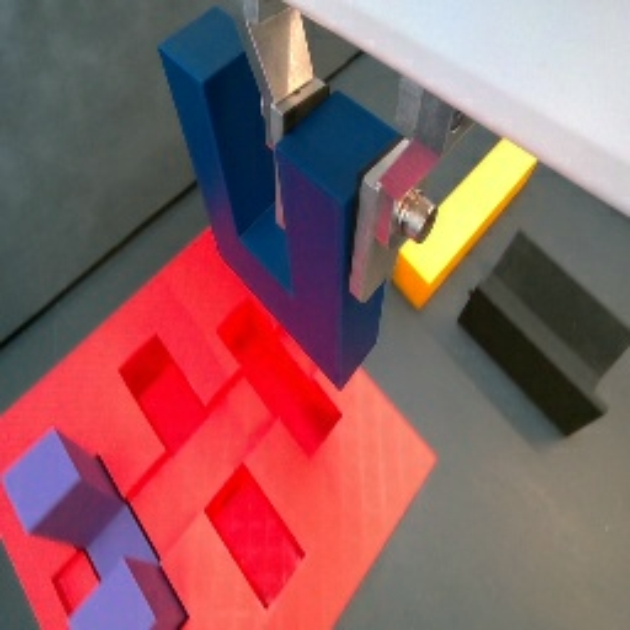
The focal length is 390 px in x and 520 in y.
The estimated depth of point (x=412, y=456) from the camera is 269 millimetres.
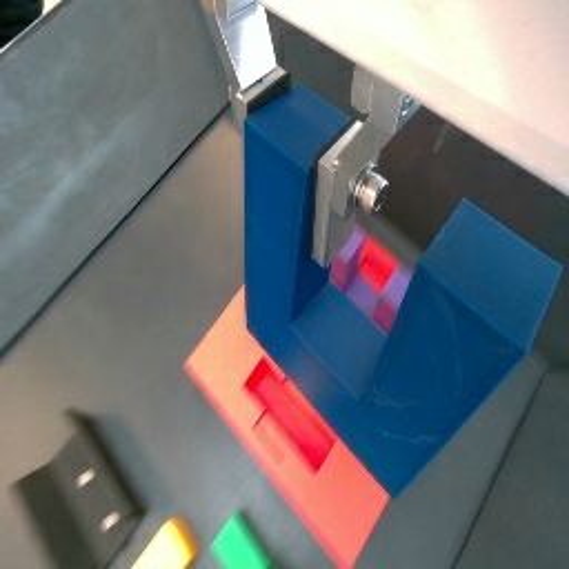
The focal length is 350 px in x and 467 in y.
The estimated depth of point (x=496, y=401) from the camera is 406 millimetres.
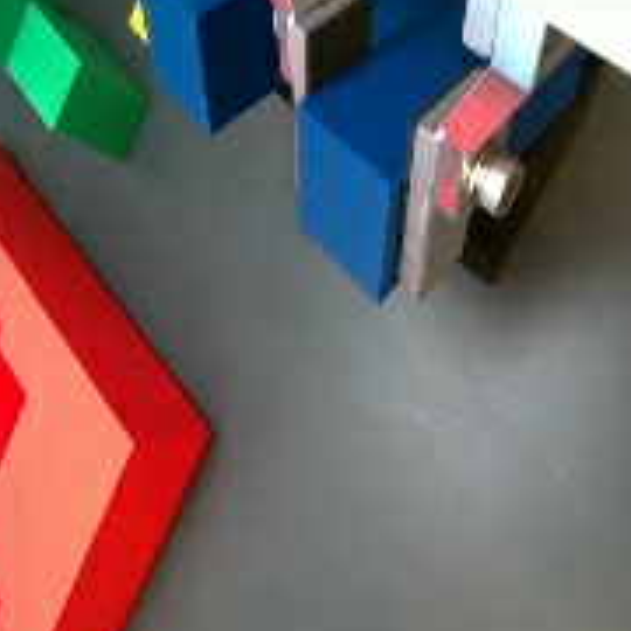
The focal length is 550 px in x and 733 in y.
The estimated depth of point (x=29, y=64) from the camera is 285 millimetres.
